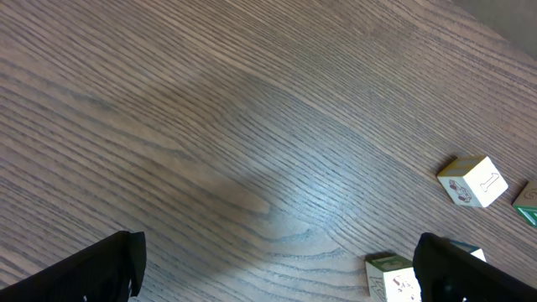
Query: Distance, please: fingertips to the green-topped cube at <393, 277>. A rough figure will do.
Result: around 15 cm
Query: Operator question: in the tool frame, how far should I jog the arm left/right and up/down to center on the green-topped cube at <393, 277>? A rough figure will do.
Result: right by 9 cm, down by 10 cm
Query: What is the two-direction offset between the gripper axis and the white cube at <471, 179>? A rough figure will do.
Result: right by 16 cm, down by 4 cm
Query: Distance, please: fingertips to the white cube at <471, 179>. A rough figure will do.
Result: around 20 cm
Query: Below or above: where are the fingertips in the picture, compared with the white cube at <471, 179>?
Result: below
